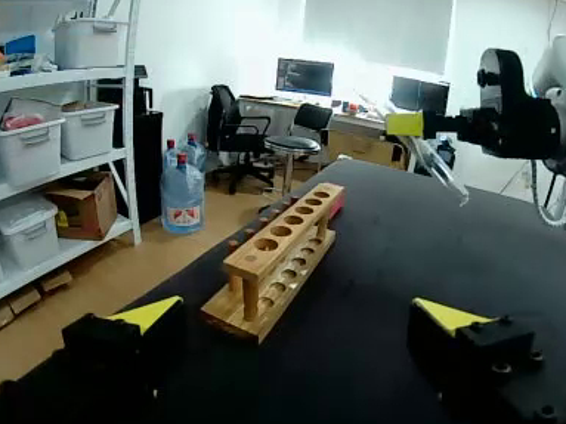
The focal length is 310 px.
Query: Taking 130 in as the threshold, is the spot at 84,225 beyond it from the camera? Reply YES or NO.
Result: NO.
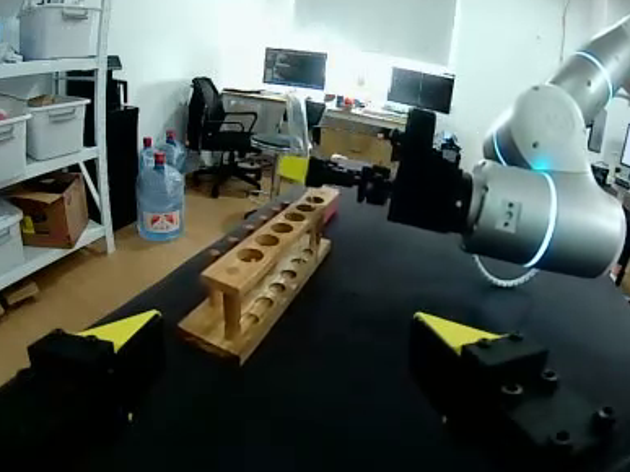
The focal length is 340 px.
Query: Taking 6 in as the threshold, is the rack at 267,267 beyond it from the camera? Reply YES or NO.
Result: YES.
